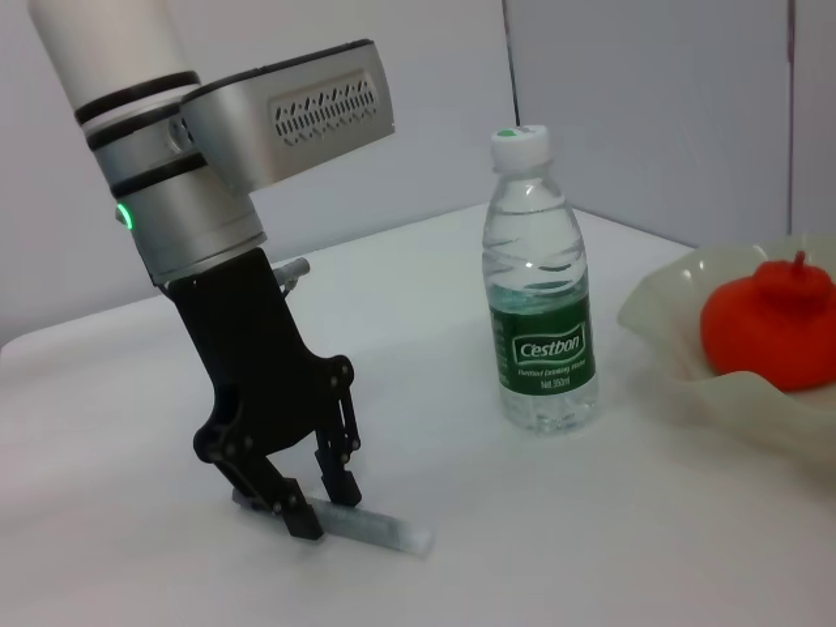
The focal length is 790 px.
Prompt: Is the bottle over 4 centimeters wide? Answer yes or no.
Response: yes

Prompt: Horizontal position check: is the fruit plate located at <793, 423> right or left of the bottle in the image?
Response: right

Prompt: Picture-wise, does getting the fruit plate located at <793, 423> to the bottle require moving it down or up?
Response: up

